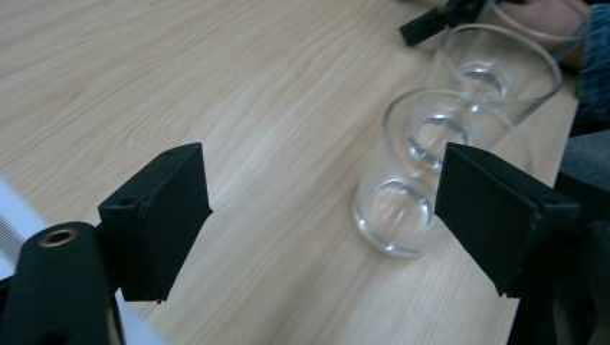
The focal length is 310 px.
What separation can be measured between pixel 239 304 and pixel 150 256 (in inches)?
4.91

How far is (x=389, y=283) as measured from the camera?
195 millimetres

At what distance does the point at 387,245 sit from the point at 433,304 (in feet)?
0.146

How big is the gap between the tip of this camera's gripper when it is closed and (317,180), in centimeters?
12.4

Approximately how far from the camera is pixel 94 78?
0.269 meters

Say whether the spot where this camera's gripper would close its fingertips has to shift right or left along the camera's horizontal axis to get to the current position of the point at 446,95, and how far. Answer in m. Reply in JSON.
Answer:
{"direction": "right", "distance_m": 0.076}

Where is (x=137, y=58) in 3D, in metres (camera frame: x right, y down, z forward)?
(-0.155, -0.106, 0.287)

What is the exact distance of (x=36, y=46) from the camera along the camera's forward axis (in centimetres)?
28.3

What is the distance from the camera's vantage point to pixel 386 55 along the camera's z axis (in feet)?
1.057

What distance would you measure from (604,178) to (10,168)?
153.5cm

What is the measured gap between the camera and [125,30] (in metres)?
0.306

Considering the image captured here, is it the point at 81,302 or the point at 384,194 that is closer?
the point at 81,302

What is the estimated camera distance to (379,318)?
18.4 cm

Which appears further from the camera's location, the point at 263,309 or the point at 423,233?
the point at 423,233

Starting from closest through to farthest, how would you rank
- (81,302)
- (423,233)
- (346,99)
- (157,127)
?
(81,302) → (423,233) → (157,127) → (346,99)

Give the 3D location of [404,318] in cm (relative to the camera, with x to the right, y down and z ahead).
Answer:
(5.9, 8.7, 18.5)

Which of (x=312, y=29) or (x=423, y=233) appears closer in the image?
(x=423, y=233)

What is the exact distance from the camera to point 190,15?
13.03 inches

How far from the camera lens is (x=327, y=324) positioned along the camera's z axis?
0.180 m

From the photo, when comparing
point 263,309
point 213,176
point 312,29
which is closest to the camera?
point 263,309

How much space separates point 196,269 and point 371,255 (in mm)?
111

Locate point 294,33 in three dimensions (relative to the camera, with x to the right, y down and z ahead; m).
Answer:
(-0.012, -0.147, 0.328)

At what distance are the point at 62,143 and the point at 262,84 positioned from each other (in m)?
0.162

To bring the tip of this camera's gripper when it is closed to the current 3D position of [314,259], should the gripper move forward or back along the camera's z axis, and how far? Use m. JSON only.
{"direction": "forward", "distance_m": 0.091}

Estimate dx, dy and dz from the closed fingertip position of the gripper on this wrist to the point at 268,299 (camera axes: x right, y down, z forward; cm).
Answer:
(-2.6, 8.0, 7.6)

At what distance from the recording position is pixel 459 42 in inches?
8.97

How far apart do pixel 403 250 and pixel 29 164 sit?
0.264 metres
